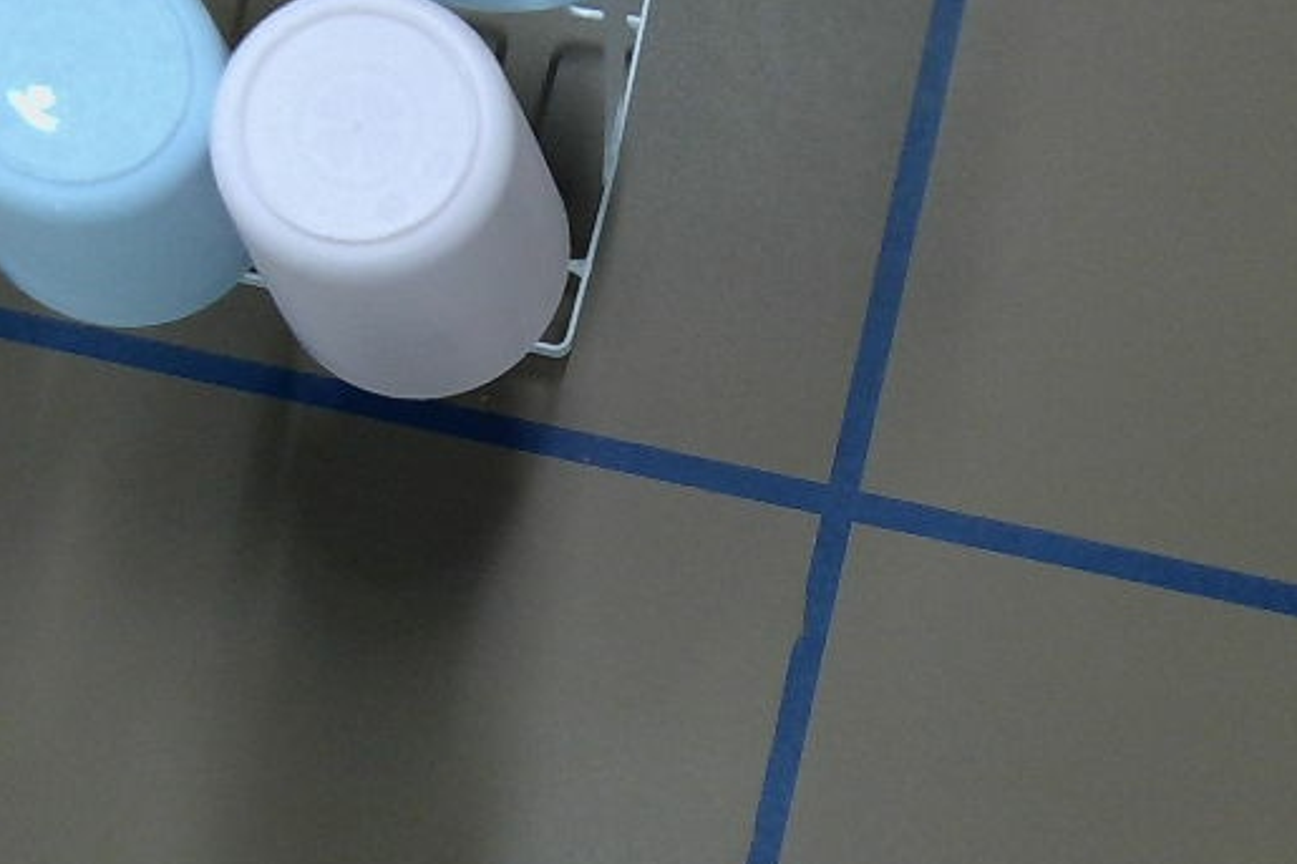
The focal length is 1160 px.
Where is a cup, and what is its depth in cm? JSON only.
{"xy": [384, 172], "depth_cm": 21.5}
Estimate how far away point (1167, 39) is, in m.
0.369
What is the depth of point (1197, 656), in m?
0.366
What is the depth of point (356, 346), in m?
0.256
